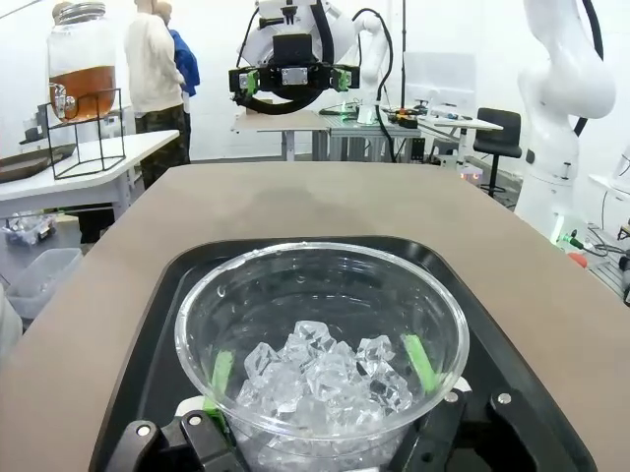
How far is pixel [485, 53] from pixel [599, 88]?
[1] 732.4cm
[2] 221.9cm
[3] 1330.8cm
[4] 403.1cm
4
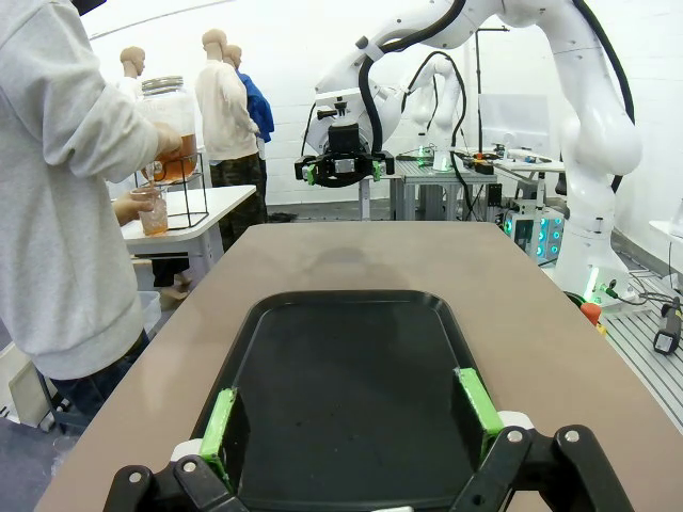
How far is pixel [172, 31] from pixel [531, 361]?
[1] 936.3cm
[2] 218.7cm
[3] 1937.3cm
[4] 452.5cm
4
